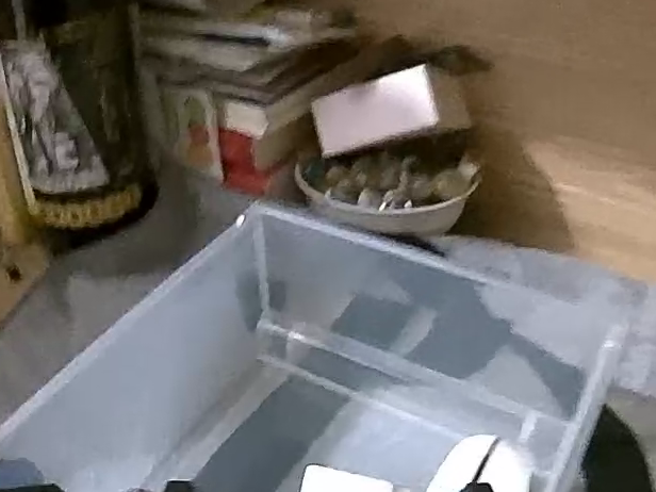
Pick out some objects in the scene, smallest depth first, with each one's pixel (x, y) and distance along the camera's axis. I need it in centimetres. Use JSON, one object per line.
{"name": "small white box", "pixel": [420, 99], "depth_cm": 32.9}
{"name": "white bowl", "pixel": [439, 218], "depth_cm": 35.6}

